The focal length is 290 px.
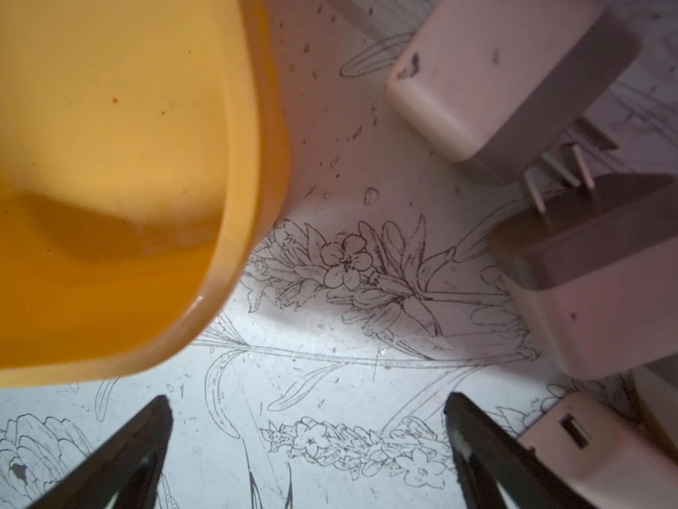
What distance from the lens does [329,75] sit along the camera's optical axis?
0.10m

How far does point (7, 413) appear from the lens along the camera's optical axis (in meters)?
0.16

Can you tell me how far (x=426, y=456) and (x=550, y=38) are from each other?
14.7cm

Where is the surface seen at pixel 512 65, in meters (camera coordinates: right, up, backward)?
(0.043, 0.044, -0.076)

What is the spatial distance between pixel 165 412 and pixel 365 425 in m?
0.09

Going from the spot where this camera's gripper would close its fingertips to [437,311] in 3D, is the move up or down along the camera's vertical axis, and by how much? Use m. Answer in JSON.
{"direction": "up", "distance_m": 0.028}

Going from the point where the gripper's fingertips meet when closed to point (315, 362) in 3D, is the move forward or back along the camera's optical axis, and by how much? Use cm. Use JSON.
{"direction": "forward", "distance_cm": 3.5}

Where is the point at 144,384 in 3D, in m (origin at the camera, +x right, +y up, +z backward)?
(-0.107, -0.066, -0.146)

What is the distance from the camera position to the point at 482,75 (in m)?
0.08

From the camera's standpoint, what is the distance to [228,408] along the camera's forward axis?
0.14 meters

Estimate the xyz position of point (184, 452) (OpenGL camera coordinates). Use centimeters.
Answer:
(-8.7, -10.3, -15.2)

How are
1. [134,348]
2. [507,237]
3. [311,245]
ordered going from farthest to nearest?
[311,245] > [507,237] > [134,348]

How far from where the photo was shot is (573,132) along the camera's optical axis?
0.334ft

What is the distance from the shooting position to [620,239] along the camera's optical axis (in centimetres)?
8.3

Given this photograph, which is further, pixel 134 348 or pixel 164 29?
pixel 164 29

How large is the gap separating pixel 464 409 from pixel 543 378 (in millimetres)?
52

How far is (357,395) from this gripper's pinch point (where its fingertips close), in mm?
42

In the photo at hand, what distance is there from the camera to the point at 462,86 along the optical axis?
0.255 ft

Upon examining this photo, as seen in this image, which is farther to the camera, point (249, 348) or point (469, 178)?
point (249, 348)

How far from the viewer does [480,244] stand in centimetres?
11.2

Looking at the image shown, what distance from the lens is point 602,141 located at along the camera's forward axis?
89 mm

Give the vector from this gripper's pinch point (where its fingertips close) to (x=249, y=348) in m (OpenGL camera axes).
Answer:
(-0.033, 0.008, -0.038)

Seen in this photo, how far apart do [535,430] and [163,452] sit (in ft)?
0.46

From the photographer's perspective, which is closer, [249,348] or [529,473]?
[529,473]

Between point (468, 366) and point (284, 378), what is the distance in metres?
0.08

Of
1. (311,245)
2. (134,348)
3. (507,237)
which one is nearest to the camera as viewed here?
(134,348)

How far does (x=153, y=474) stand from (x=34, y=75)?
0.525 ft
